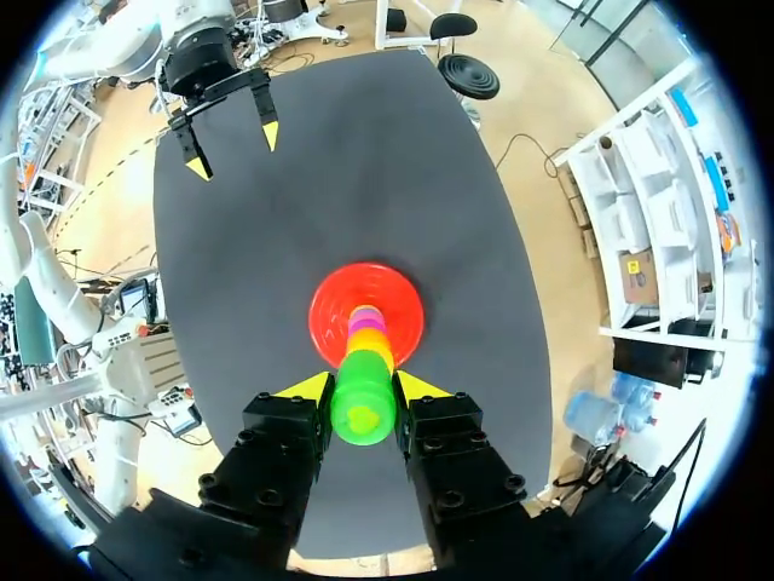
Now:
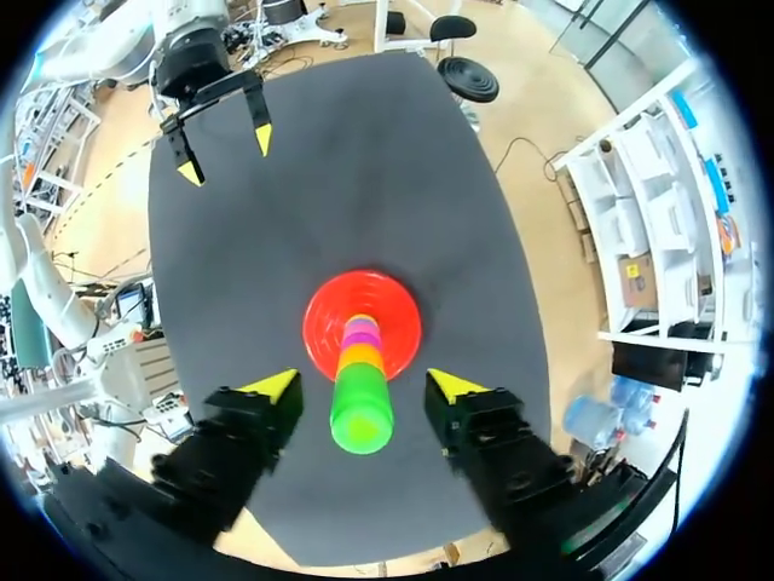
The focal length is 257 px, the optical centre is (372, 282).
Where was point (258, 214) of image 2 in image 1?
[264, 209]
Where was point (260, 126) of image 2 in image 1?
[268, 123]
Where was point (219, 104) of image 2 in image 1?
[225, 101]
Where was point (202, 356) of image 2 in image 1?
[208, 349]
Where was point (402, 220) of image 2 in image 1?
[405, 215]
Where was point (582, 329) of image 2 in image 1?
[583, 324]
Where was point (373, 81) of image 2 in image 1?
[375, 79]
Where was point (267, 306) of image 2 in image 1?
[273, 299]
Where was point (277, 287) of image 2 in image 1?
[283, 280]
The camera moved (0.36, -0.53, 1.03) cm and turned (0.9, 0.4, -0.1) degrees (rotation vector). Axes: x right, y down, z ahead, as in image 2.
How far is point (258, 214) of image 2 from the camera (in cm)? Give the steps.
In image 1: (264, 209)
Lens distortion: too large to triangulate
Estimated depth: about 38.2 cm
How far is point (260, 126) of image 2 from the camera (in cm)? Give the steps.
In image 1: (268, 123)
Lens distortion: too large to triangulate
Estimated depth: about 23.2 cm
